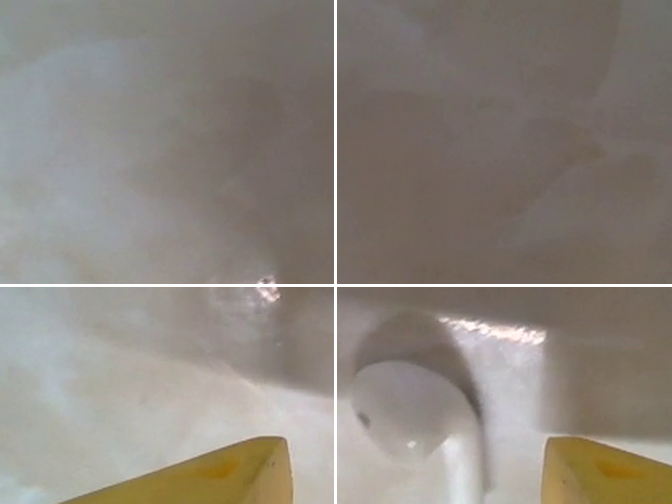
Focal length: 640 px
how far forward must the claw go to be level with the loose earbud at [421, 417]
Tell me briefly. 1 cm in the pointing direction.
